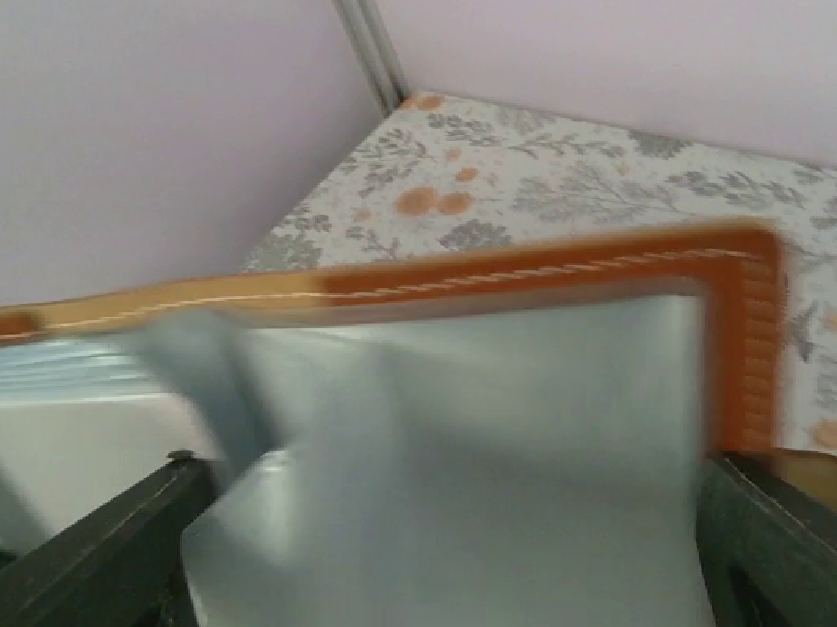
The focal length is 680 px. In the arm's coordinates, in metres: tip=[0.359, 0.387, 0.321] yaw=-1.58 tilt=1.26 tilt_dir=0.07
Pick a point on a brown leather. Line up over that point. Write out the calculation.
Brown leather: pixel (718, 259)
Going straight down, the gripper lands at: (464, 496)
Gap right in the image ~ 0.038 m
Gap up in the image ~ 0.009 m
Image right, in the arm's axes = (cos(yaw), sin(yaw)) = (cos(-1.58), sin(-1.58)) = (-0.009, -1.000)
Image up, in the arm's axes = (-sin(yaw), cos(yaw)) = (1.000, -0.009)
Move = gap right * image right + gap up * image up = 0.038 * (-0.009, -1.000) + 0.009 * (1.000, -0.009) = (0.009, -0.038) m
New position = tip + move = (0.359, 0.387) + (0.009, -0.038) = (0.368, 0.349) m
Length of the move = sqrt(0.009**2 + (-0.038)**2) = 0.039 m
Already lined up (within 0.02 m)? 0.039 >= 0.02, so no
